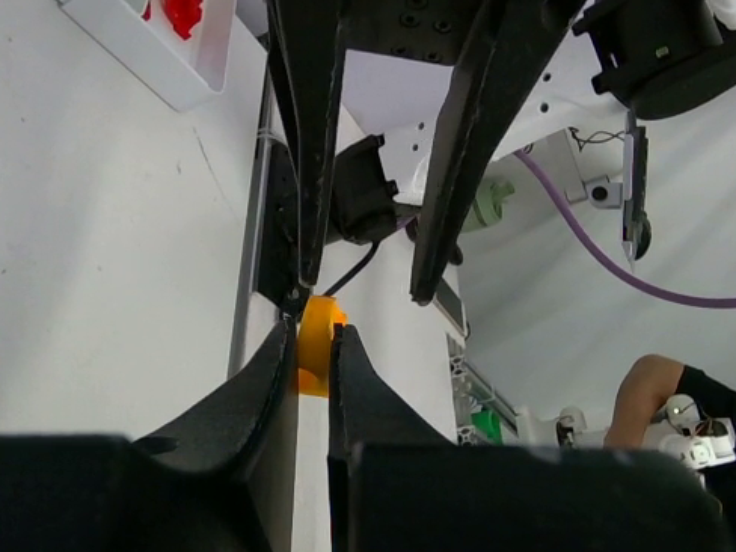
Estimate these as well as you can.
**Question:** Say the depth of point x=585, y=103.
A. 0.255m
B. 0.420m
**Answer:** B

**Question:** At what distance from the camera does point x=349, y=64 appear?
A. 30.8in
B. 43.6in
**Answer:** A

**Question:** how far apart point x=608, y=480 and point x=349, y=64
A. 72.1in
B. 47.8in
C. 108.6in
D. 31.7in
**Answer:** D

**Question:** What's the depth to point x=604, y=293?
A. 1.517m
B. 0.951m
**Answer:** A

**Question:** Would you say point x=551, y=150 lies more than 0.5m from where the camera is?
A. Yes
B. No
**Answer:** A

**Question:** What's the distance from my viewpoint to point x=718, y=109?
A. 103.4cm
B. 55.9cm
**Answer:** A

